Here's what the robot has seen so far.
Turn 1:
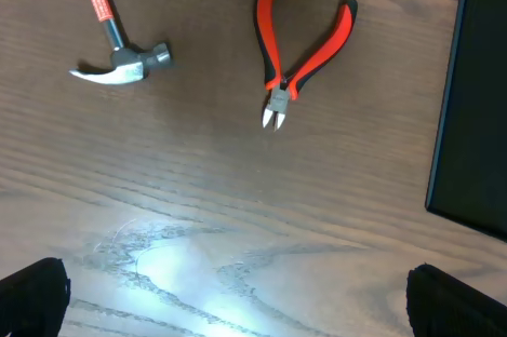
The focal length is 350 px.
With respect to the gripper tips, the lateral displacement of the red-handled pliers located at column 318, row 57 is 54 millimetres right.
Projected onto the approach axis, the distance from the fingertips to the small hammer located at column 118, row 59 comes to 165 millimetres.
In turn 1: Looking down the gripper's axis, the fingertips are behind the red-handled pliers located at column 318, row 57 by 180 millimetres.
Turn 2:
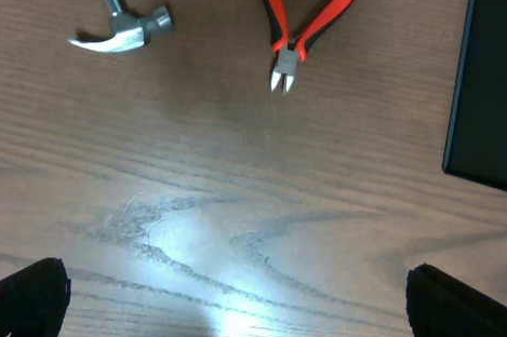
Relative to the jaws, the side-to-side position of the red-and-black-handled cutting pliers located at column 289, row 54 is 33 millimetres right.
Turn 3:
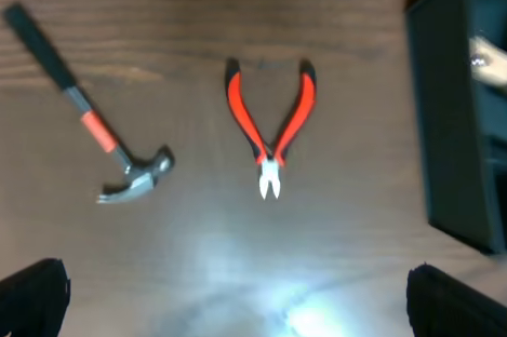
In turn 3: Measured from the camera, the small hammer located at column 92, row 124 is 280 millimetres away.
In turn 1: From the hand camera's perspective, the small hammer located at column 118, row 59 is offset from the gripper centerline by 28 millimetres up.
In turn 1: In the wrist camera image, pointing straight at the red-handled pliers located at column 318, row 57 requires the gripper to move up.
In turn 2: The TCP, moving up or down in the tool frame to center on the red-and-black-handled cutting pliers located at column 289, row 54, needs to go 31 millimetres up.
